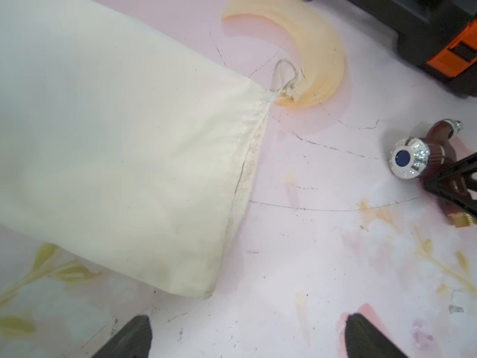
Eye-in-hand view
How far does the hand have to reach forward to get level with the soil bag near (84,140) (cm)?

12.9 centimeters

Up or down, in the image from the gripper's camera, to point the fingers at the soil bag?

Up

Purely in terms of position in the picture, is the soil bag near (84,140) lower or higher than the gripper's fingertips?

Higher

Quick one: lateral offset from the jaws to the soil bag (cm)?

Left by 13.7 centimeters

